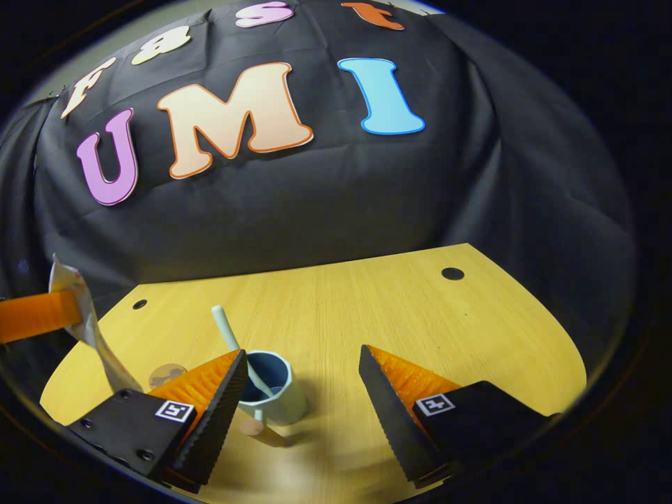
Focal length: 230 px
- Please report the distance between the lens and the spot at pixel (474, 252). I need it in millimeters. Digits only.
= 584
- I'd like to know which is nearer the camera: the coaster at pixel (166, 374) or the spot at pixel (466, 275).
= coaster at pixel (166, 374)
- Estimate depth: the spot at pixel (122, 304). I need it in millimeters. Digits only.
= 471
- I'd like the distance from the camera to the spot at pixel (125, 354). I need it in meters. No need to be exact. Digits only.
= 0.28
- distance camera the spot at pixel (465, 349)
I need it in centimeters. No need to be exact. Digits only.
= 28
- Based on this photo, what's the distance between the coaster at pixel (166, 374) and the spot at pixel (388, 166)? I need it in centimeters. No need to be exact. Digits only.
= 69
